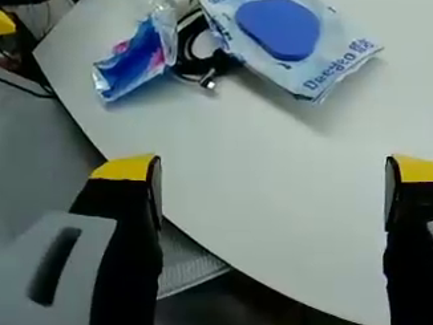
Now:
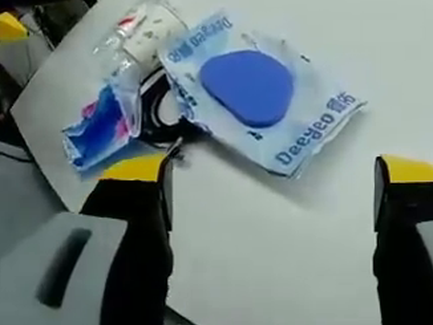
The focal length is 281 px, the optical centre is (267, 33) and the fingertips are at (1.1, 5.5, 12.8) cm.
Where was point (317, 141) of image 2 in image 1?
[340, 72]
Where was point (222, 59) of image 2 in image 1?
[257, 3]
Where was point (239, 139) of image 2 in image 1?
[270, 68]
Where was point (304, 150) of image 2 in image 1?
[329, 79]
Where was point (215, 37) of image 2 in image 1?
out of view
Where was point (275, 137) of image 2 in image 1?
[303, 68]
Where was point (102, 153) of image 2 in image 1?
[134, 83]
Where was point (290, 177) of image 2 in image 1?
[315, 100]
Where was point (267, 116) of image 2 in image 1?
[296, 51]
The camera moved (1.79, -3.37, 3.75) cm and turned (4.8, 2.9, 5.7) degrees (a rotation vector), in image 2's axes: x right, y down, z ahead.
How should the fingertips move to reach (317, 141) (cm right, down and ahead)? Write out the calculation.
In image 1: (340, 72)
Lens distortion: too large to triangulate
Estimated depth ≈ 19.8 cm
Right of the camera ≈ 3.7 cm
Down from the camera ≈ 8.1 cm
From the fingertips = (right, down, depth) − fingertips = (3.7, 8.1, 19.8) − (1.1, 5.5, 12.8) = (2.6, 2.6, 7.0) cm
Between the fingers? no
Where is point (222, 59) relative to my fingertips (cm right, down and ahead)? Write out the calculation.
In image 1: (257, 3)
Lens distortion: small
With the camera's turn undone = (257, 3) rotated by (-4.8, -2.9, -5.7) degrees = (241, 28)
Shift in y = 28 − 59 = -31 px
Pixels from centre = 28 − 33 = -5 px
Depth = (focal length × move down − pixels from centre × move ahead) ÷ shift = (281 × (-3.37) − (-5) × 3.75) ÷ (-31) = (-946.97 − (-18.75)) ÷ (-31) = -928.22 ÷ (-31) = 29.9 cm
Right of the camera = (x − centre x) × depth ÷ focal length = (222 − 267) × 29.9 ÷ 281 = -4.8 cm
Down from the camera = (y − centre y) × depth ÷ focal length = (59 − 33) × 29.9 ÷ 281 = 2.8 cm
From the fingertips = (right, down, depth) − fingertips = (-4.8, 2.8, 29.9) − (1.1, 5.5, 12.8) = (-5.9, -2.7, 17.1) cm
Between the fingers? no
